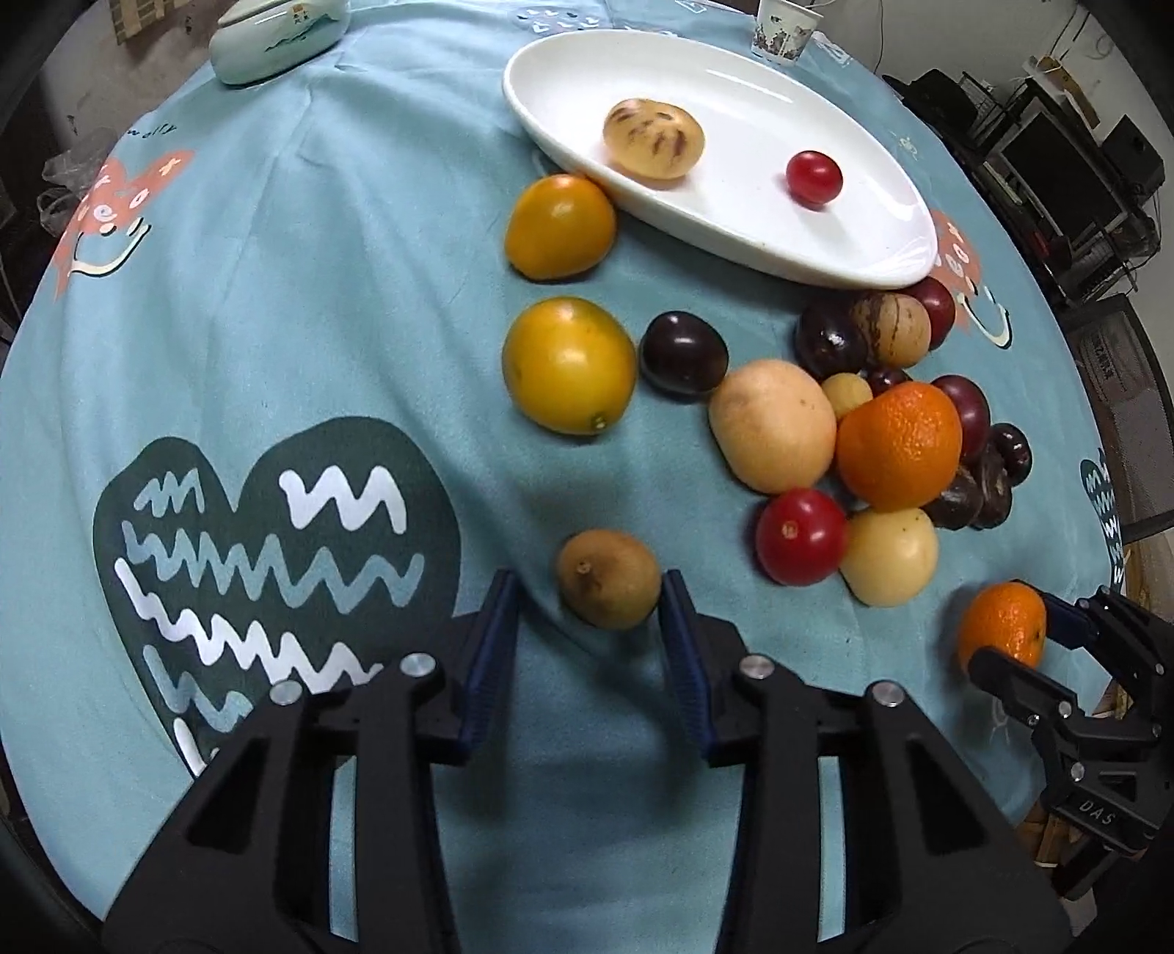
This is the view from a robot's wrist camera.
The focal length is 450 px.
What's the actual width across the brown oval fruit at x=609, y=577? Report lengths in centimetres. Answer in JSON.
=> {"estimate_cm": 2.6}
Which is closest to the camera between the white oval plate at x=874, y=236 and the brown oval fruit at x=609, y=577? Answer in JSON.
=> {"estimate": "brown oval fruit"}
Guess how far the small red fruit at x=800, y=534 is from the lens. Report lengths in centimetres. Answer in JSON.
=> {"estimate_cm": 11.8}
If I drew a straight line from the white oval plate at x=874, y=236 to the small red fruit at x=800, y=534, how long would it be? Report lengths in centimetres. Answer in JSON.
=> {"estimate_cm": 20.1}
